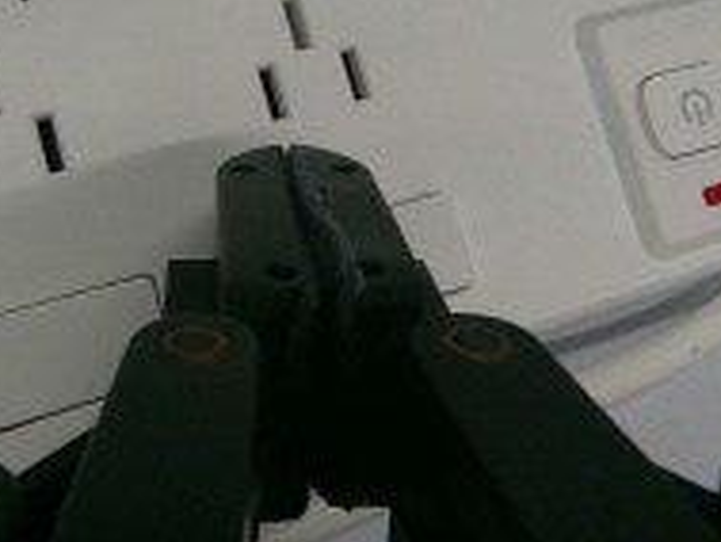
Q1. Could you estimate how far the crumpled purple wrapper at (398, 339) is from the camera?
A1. not in frame

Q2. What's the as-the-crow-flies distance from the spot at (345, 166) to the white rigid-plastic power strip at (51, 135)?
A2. 4.0 cm

